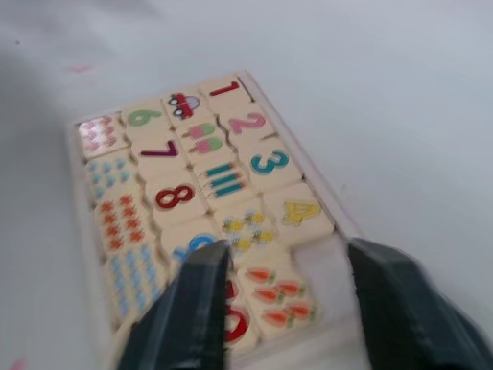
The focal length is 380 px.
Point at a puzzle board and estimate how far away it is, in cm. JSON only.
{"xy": [180, 170], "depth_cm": 21.2}
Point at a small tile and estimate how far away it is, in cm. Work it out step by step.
Position in the image: (174, 196)
Edges: (151, 206), (199, 190)
Size in the image = √((199 − 151)² + (206 − 190)²) = 51 px
True size ≈ 2.7 cm
Distance = focal length × true size / size in the image = 380 × 2.7 / 51 = 20.1 cm
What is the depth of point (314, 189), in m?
0.20
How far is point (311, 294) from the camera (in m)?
0.17
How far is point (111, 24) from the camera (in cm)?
31.9
